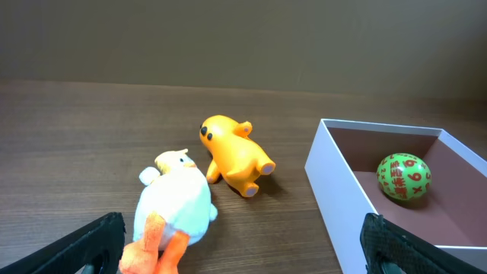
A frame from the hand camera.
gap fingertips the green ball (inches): 12.3
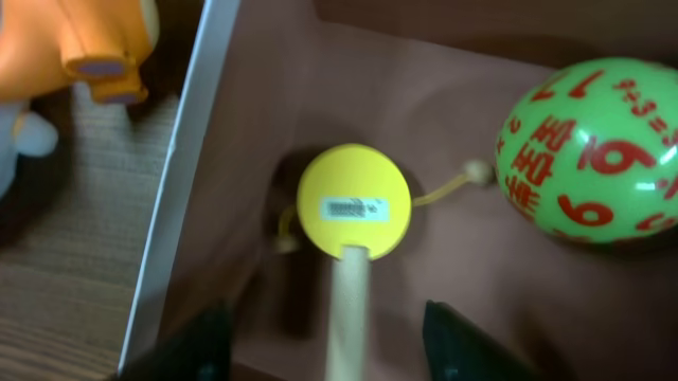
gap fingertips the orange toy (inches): 5.9
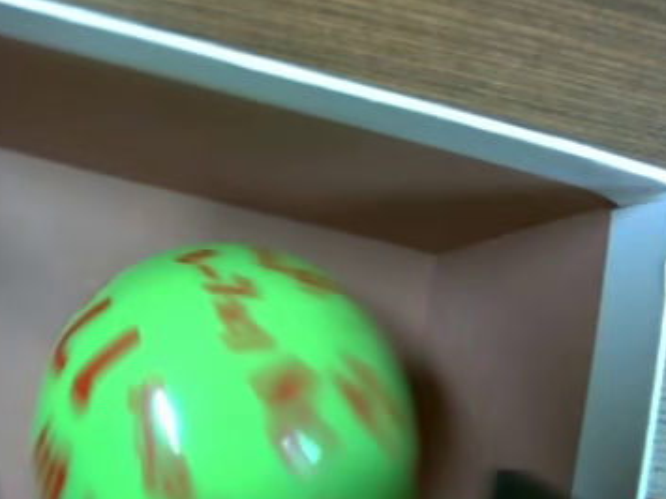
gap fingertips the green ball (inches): 0.4
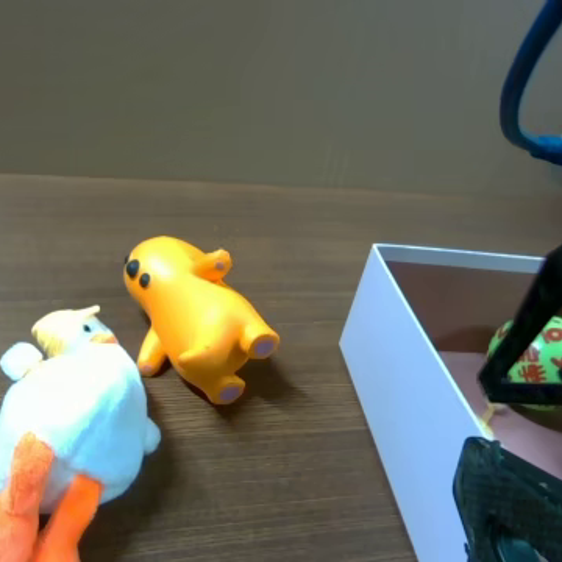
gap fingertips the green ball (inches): 12.5
